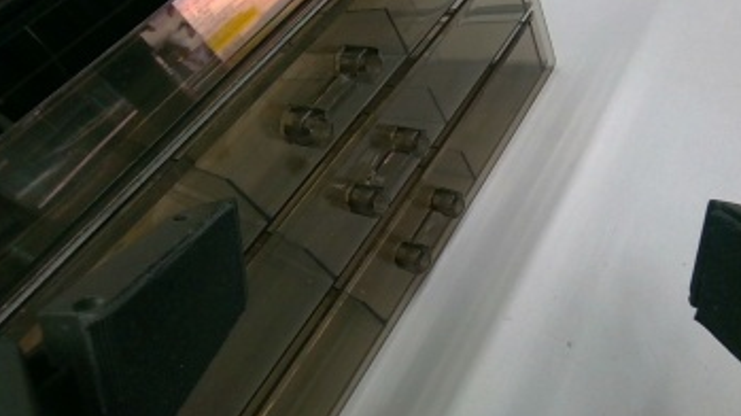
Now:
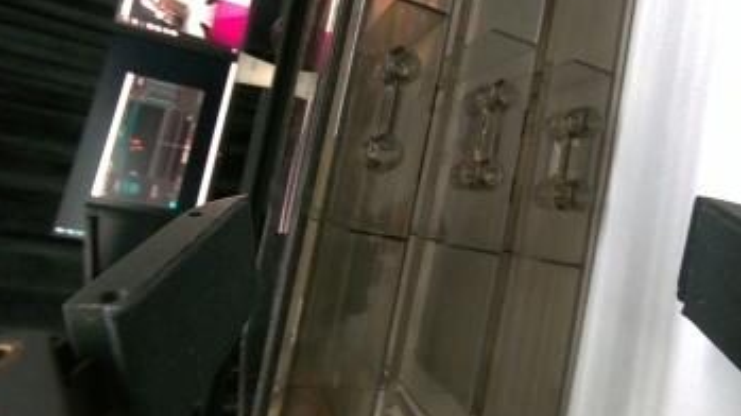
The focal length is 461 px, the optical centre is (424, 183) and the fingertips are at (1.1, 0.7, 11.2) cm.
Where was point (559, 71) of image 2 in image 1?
[446, 154]
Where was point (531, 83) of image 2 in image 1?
[428, 152]
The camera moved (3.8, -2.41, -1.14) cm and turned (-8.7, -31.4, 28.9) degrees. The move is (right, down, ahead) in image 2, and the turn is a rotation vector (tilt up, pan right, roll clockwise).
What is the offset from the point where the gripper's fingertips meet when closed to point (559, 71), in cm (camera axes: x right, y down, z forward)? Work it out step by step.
In image 1: (446, 154)
Lens distortion: small
Without the rotation = (446, 154) rotated by (8.7, 31.4, -28.9) degrees = (685, -10)
Shift in x = 685 − 559 = 126 px
Pixels from centre = 685 − 424 = 261 px
Depth = (focal length × move right − pixels from centre × move ahead) ÷ shift = (461 × 3.8 − 261 × (-1.14)) ÷ 126 = (1751.8 − (-297.54)) ÷ 126 = 2049.34 ÷ 126 = 16.3 cm
Right of the camera = (x − centre x) × depth ÷ focal length = (559 − 424) × 16.3 ÷ 461 = 4.8 cm
Down from the camera = (y − centre y) × depth ÷ focal length = (71 − 183) × 16.3 ÷ 461 = -4.0 cm
Offset = (right, down, depth) − fingertips = (4.8, -4.0, 16.3) − (1.1, 0.7, 11.2) = (3.7, -4.7, 5.1) cm
Would closing now pinch that exact spot? no
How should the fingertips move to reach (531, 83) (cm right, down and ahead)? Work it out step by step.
In image 1: (428, 152)
Lens distortion: small
Without the rotation = (428, 152) rotated by (8.7, 31.4, -28.9) degrees = (662, 1)
Shift in x = 662 − 531 = 131 px
Pixels from centre = 662 − 424 = 238 px
Depth = (focal length × move right − pixels from centre × move ahead) ÷ shift = (461 × 3.8 − 238 × (-1.14)) ÷ 131 = (1751.8 − (-271.32)) ÷ 131 = 2023.12 ÷ 131 = 15.4 cm
Right of the camera = (x − centre x) × depth ÷ focal length = (531 − 424) × 15.4 ÷ 461 = 3.6 cm
Down from the camera = (y − centre y) × depth ÷ focal length = (83 − 183) × 15.4 ÷ 461 = -3.3 cm
Offset = (right, down, depth) − fingertips = (3.6, -3.3, 15.4) − (1.1, 0.7, 11.2) = (2.5, -4.0, 4.2) cm
Would closing now pinch that exact spot? no
